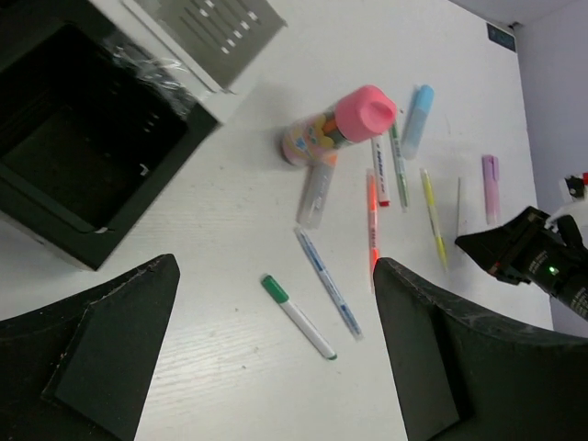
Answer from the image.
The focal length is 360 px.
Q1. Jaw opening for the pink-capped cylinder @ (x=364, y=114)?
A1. 3.6 centimetres

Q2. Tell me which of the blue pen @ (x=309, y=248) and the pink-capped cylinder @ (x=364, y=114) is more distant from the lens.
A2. the blue pen

